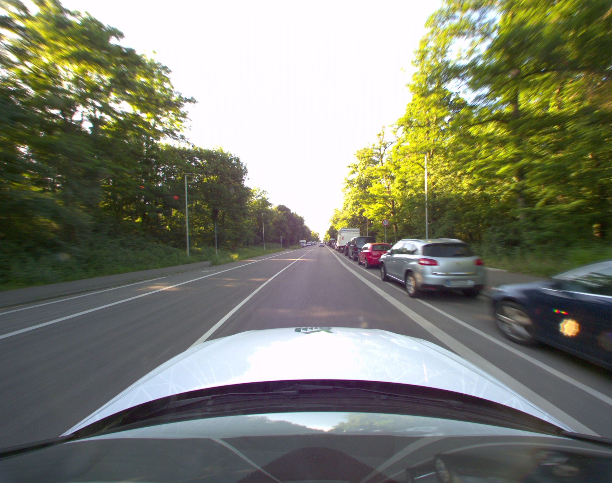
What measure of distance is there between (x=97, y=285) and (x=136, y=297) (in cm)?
447

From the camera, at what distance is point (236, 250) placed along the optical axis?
120ft

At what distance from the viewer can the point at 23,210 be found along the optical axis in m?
9.99

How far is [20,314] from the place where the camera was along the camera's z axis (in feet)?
19.7

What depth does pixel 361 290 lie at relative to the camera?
726 centimetres

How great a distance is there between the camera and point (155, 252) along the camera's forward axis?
61.4 ft

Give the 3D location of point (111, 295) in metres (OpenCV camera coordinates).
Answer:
(-6.92, 1.90, 7.96)

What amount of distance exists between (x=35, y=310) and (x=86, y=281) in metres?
5.79

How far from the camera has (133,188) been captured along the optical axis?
61.7 feet

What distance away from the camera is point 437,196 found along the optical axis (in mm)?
20597

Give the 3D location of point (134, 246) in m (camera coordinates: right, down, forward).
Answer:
(-13.81, 0.51, 17.98)

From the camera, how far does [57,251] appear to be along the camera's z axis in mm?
12925

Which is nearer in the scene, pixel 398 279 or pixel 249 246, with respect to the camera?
pixel 398 279

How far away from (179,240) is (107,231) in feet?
47.2

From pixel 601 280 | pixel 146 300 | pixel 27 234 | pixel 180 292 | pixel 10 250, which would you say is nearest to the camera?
pixel 601 280

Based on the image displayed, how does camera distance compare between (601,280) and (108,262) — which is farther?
(108,262)

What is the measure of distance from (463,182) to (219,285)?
17.2 m

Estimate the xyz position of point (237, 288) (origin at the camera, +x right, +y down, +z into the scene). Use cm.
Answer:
(-255, 166, 802)

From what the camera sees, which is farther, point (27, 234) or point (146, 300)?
point (27, 234)

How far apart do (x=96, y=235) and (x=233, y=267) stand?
912 centimetres

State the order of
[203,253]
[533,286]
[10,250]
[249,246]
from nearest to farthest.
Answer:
1. [533,286]
2. [10,250]
3. [203,253]
4. [249,246]

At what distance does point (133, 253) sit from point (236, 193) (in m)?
17.2

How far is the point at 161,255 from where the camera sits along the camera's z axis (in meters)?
18.6
